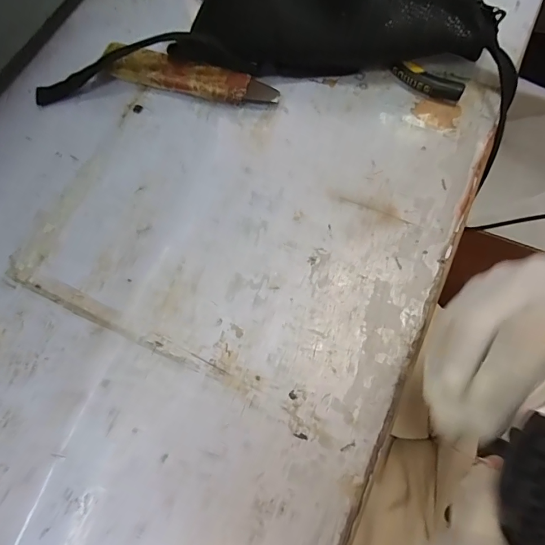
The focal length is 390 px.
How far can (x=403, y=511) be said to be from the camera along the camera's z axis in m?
0.42

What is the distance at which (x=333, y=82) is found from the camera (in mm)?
390

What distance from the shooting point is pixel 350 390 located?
0.958ft

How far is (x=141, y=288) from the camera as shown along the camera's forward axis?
12.85 inches

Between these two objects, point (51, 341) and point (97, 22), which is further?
point (97, 22)

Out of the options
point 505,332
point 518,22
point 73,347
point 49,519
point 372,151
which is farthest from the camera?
point 518,22

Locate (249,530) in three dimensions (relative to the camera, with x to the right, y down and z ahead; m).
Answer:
(-0.016, 0.175, 0.265)

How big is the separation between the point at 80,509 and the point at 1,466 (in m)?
0.07

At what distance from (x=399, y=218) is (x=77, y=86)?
34.4cm

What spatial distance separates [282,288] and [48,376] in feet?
0.64

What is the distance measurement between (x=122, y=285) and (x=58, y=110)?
0.20 meters

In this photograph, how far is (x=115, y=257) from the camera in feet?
1.10

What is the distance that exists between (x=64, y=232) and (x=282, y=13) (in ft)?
0.94

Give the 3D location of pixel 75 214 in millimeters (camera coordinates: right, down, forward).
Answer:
(-177, -52, 352)

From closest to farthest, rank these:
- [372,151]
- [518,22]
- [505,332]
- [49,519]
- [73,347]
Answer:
[505,332]
[49,519]
[73,347]
[372,151]
[518,22]

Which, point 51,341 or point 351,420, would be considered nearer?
point 351,420

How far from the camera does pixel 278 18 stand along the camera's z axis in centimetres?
37.0

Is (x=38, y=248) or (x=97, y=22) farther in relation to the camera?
(x=97, y=22)

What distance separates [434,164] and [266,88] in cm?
17.5

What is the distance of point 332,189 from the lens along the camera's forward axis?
1.145 feet

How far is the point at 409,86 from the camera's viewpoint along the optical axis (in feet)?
1.25

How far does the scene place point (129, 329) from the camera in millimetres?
315

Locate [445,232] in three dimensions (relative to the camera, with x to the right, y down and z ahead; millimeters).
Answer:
(147, -34, 330)
